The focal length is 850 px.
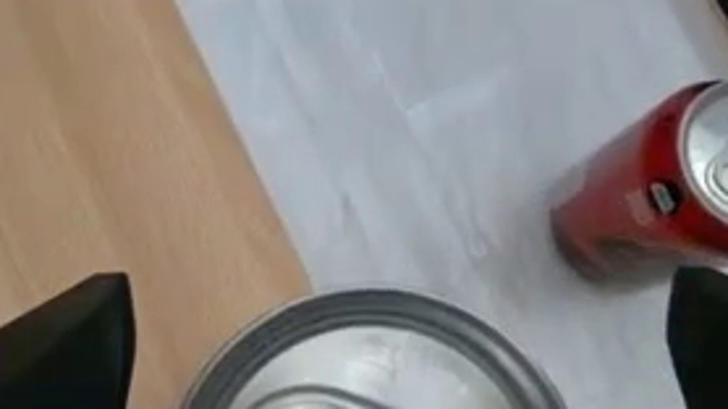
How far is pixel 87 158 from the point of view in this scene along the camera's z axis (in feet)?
0.787

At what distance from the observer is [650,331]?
0.399 metres

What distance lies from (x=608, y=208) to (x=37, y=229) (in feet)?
0.688

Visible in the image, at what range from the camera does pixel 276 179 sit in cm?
39.5

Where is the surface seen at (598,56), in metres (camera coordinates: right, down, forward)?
(0.116, -0.074, 0.428)

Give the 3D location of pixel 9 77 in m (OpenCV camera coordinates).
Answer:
(-0.104, -0.037, 0.243)

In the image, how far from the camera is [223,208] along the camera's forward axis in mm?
241

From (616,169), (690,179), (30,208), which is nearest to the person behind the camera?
(30,208)

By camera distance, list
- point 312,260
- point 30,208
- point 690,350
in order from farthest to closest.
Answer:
point 312,260 → point 30,208 → point 690,350

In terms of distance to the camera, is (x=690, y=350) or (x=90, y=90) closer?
(x=690, y=350)

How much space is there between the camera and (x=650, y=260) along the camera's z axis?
332 millimetres

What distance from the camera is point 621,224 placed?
1.065 feet

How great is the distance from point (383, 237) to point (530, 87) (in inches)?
4.14

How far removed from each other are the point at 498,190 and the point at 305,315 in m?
0.308

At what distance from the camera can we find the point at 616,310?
39.9 centimetres

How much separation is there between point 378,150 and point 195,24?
10.8 centimetres

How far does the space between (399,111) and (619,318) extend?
14.0cm

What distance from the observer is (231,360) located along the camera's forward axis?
0.105 m

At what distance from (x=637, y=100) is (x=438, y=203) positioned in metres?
0.115

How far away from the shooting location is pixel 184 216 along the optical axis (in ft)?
0.786

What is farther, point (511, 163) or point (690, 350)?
point (511, 163)

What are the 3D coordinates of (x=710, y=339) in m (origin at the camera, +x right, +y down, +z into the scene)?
(0.040, 0.016, 0.101)

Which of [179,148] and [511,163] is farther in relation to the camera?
[511,163]
